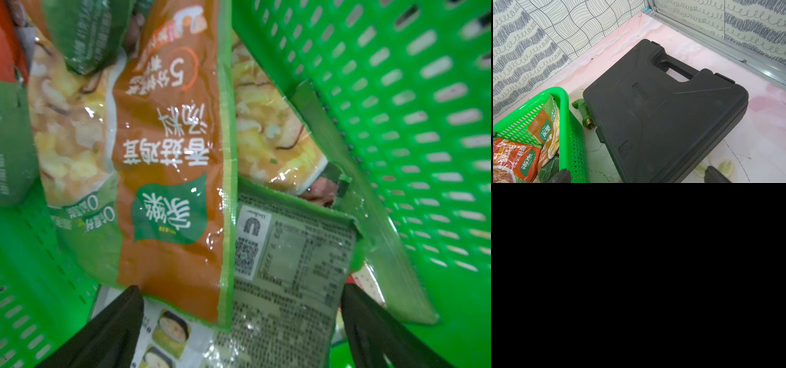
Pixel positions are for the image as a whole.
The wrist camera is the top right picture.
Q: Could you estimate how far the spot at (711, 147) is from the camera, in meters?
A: About 0.18m.
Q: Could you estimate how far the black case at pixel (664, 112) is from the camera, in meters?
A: About 0.20m.
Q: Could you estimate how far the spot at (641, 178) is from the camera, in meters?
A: About 0.16m.
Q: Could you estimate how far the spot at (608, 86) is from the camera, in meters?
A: About 0.28m.
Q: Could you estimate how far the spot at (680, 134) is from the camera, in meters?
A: About 0.17m.
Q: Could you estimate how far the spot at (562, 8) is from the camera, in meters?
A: About 0.48m.
